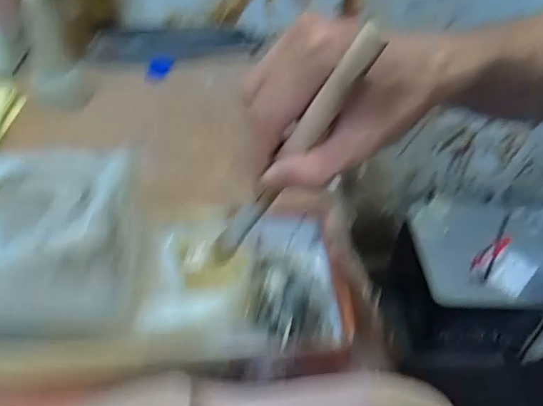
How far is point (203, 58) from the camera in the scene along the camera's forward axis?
693mm

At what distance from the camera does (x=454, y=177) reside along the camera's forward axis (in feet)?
3.62

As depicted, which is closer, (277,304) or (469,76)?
(469,76)

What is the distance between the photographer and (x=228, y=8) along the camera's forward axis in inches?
29.19

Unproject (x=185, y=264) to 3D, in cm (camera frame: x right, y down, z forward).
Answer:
(-6.4, 4.5, 37.3)

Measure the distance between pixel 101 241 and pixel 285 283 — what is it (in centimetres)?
16.4

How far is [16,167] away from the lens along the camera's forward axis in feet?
1.12

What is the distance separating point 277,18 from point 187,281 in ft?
1.82

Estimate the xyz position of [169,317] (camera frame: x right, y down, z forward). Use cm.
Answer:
(-7.4, 8.1, 36.2)

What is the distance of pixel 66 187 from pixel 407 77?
9.01 inches

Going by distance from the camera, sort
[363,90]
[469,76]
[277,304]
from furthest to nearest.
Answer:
[277,304] → [469,76] → [363,90]

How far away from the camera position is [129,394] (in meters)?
0.32

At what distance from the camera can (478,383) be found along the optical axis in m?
0.53

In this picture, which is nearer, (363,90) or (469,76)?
(363,90)

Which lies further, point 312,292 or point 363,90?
point 312,292

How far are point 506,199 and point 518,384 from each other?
706 mm

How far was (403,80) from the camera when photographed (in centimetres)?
27.6

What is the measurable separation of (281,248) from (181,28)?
0.45m

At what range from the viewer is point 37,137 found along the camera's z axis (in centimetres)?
59.8

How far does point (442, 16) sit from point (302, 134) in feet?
2.21

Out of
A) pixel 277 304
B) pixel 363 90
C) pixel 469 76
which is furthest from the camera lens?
pixel 277 304

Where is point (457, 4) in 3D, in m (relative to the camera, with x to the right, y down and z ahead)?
(0.305, -0.328, 0.831)

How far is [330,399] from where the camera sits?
31.0 cm
